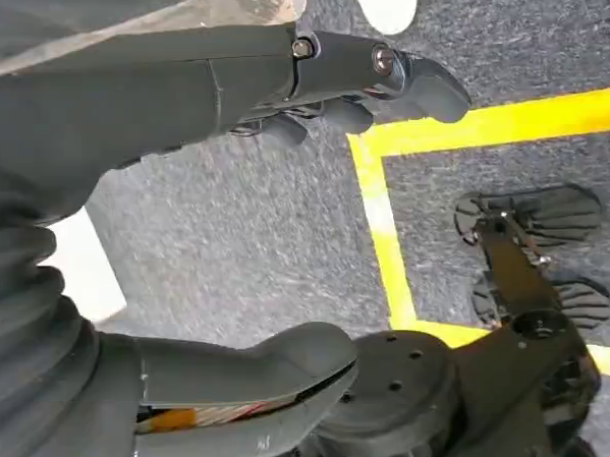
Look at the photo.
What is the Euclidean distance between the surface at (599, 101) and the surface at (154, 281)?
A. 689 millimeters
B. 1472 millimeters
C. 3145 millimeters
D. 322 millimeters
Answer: B
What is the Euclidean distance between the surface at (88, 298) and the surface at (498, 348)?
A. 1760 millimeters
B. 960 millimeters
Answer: A
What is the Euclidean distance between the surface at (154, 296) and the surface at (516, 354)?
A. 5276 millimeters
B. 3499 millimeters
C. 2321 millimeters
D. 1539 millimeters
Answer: D
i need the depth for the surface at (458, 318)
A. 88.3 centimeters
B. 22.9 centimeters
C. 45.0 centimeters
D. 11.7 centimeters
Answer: A
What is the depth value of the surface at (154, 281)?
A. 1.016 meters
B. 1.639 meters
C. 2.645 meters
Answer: B
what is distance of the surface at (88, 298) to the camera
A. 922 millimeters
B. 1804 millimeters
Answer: B
